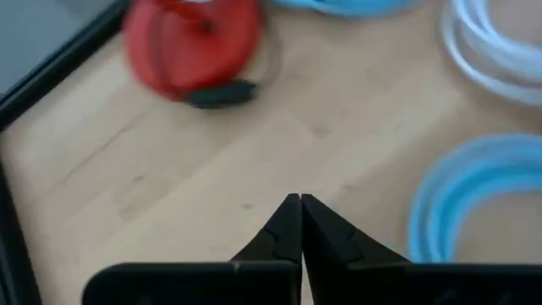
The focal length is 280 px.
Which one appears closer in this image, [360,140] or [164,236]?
[360,140]

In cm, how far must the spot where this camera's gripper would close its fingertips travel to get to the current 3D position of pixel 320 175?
12.4

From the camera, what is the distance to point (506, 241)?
0.615 ft

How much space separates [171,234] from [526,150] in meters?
0.284

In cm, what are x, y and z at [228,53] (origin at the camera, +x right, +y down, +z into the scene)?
(-4.1, -9.3, 25.1)

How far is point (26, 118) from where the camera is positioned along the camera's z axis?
1.105 ft

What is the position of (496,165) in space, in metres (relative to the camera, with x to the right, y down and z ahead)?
(0.155, 0.007, 0.188)

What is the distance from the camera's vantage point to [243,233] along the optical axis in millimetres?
236

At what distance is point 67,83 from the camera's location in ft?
1.091

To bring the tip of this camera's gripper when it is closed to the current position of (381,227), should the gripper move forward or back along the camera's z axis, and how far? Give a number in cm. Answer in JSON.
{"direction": "forward", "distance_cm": 10.0}

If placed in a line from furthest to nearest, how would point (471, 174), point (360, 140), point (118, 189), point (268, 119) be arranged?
point (118, 189) > point (268, 119) > point (360, 140) > point (471, 174)

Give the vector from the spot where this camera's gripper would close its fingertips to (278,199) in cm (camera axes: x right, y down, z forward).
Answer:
(-0.6, 1.9, 12.5)

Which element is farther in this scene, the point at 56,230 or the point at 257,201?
the point at 56,230

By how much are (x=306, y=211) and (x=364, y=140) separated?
15.7 cm

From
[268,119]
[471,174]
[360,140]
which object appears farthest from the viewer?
[268,119]

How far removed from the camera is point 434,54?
228 mm

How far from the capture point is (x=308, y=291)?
0.697 ft

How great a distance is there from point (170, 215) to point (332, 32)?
0.230 meters

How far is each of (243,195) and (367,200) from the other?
0.342ft

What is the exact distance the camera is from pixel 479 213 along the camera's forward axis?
0.195 meters

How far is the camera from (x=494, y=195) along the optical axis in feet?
0.631

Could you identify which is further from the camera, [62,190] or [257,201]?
[62,190]

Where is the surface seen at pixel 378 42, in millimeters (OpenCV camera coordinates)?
(94, -100, 243)

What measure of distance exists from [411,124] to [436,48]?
7.1 centimetres

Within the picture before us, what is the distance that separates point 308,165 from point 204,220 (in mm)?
106

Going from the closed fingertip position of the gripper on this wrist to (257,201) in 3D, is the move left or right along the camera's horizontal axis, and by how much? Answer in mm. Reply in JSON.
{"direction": "left", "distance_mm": 23}

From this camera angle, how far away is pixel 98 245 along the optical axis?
0.270 meters
